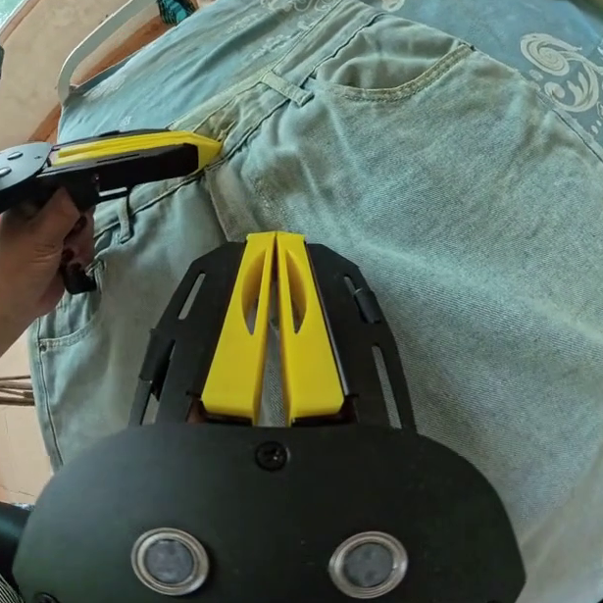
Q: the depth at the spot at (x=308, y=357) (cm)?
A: 7.5 centimetres.
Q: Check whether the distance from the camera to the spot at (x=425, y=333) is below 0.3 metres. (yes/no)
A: Yes.
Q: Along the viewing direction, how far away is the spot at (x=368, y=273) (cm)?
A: 16.3 centimetres.
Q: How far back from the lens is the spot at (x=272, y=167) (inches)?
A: 7.3 inches.
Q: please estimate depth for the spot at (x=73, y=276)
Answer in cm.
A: 17.7 centimetres.
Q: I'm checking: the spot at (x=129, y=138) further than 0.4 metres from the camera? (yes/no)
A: No.
